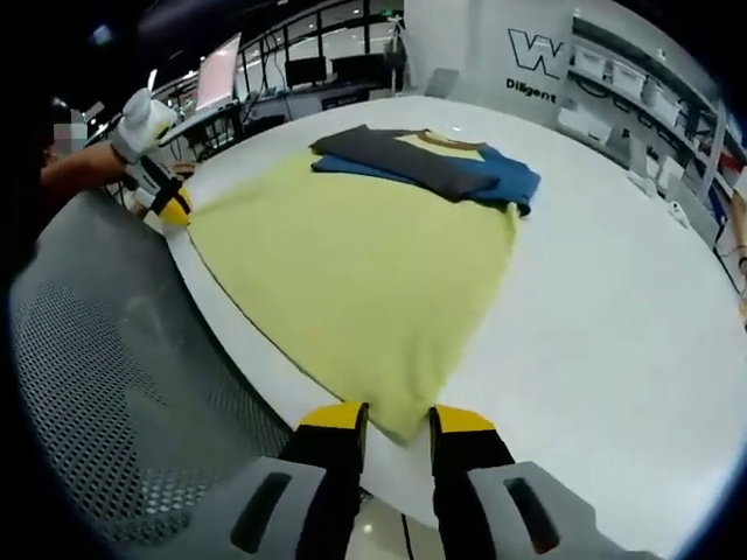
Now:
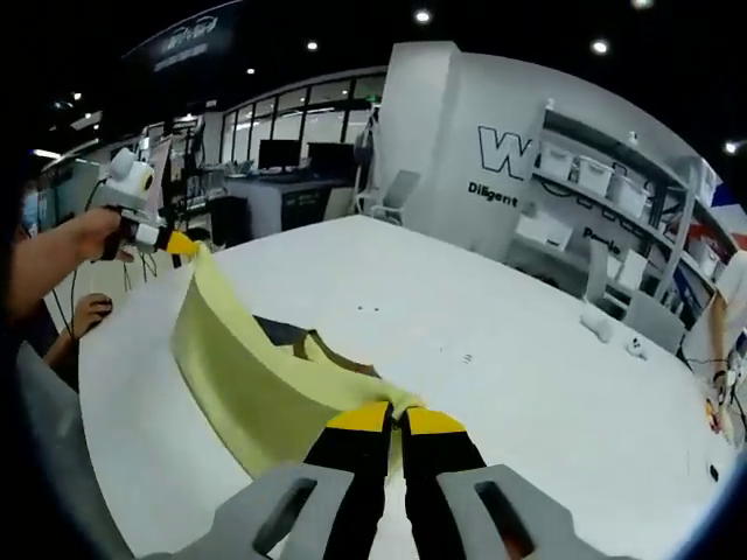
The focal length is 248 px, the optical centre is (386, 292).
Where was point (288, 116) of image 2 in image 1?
[301, 43]
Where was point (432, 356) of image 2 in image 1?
[525, 152]
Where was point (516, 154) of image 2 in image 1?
[549, 55]
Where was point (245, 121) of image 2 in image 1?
[255, 59]
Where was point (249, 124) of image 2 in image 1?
[259, 60]
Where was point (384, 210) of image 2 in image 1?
hidden
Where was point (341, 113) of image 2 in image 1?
[359, 30]
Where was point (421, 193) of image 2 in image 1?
[460, 89]
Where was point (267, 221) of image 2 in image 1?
hidden
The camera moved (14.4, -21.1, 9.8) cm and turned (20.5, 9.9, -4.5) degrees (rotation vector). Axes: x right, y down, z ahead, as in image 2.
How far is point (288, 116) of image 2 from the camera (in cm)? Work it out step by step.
Same point in image 1: (301, 43)
Lens distortion: too large to triangulate
Depth by eye: about 356.1 cm
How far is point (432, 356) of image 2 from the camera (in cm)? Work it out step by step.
Same point in image 1: (525, 152)
Lens distortion: too large to triangulate
Depth by eye: about 40.2 cm
